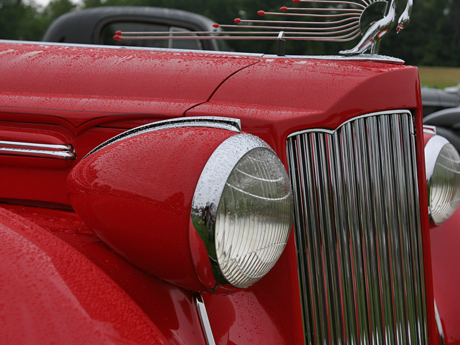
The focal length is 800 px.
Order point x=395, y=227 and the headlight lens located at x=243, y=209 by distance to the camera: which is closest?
The headlight lens located at x=243, y=209.
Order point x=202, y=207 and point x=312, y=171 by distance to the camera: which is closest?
Point x=202, y=207.
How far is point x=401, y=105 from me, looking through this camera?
5.1 feet.
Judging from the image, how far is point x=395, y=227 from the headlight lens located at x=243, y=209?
1.5 feet.
